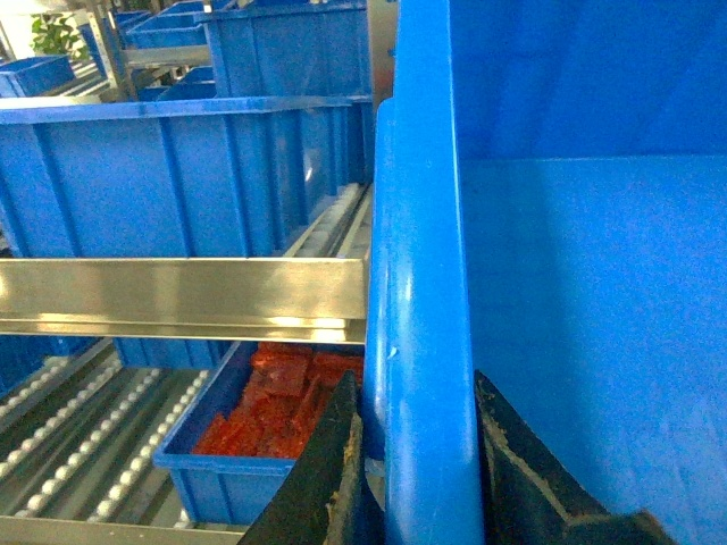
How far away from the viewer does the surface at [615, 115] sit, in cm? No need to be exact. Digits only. 26
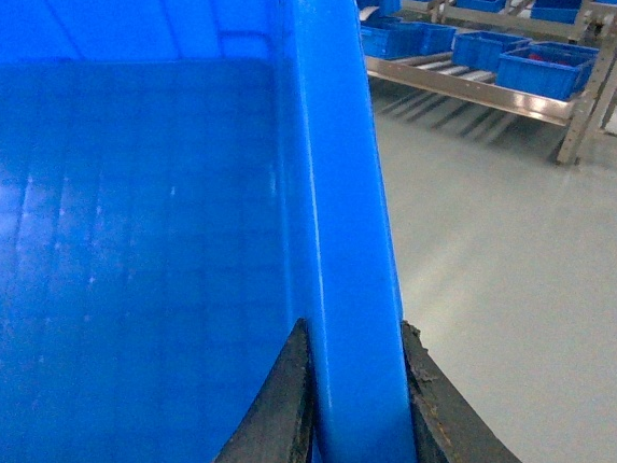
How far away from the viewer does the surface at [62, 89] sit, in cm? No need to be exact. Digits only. 28
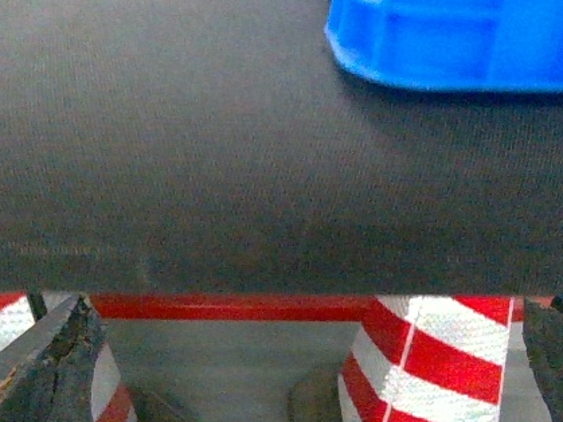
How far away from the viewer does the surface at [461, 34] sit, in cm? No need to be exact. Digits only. 18
